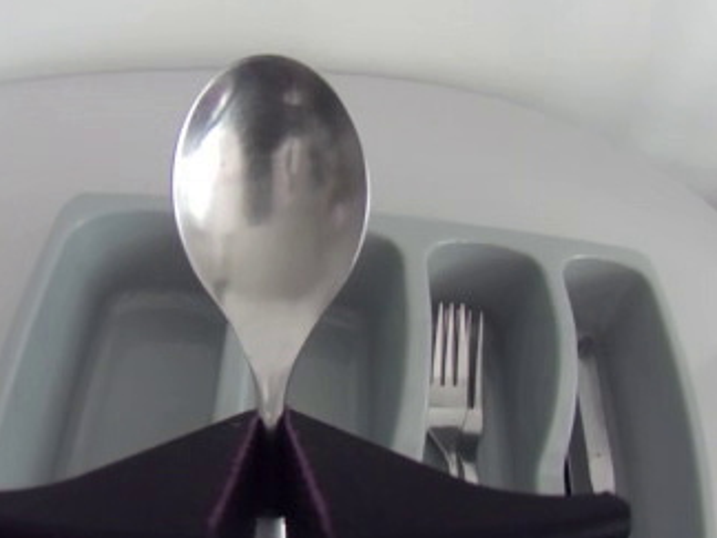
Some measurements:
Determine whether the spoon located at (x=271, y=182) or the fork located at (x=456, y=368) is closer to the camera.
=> The spoon.
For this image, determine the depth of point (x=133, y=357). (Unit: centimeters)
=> 21.2 centimetres.
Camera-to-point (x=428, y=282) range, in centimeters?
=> 19.9 centimetres.
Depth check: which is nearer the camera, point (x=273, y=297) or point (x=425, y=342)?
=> Point (x=273, y=297).
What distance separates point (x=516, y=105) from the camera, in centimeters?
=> 42.0 centimetres.
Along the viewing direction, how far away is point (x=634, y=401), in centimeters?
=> 21.6 centimetres.
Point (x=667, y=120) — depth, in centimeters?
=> 47.6 centimetres.
